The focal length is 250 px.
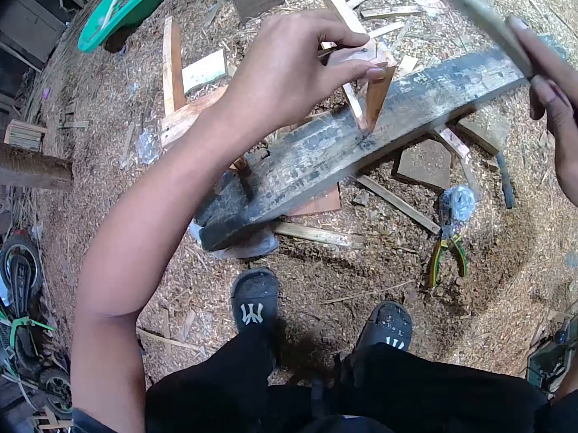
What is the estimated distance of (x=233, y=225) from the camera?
472mm

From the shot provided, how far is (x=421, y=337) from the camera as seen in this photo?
0.513 metres

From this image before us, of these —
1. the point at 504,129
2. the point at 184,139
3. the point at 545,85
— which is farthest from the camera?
the point at 504,129

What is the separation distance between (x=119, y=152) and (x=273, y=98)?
0.735 metres

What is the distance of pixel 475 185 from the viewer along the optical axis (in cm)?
46.2

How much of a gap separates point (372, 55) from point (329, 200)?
0.345 metres

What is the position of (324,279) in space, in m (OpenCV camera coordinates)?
(0.076, 0.140, 0.544)

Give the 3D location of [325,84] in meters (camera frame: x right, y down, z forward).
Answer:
(0.024, -0.101, 0.171)

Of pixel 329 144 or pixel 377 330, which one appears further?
pixel 377 330

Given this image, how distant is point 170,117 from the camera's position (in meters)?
0.231

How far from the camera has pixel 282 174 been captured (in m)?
0.454

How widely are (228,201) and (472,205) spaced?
1.687 feet

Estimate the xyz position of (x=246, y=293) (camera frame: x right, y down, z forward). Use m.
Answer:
(-0.098, 0.169, 0.539)

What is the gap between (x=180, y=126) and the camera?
0.228 meters

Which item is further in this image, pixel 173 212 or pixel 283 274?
pixel 283 274

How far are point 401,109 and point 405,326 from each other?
18.49 inches

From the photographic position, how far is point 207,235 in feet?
1.617

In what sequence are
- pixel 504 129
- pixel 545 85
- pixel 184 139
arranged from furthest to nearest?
pixel 504 129
pixel 184 139
pixel 545 85

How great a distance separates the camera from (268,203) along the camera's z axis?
0.457 metres

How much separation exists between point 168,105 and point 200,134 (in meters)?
0.126

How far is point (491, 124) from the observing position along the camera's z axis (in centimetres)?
41.3

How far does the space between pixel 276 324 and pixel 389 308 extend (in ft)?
0.856

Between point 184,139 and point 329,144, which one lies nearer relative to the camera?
point 184,139
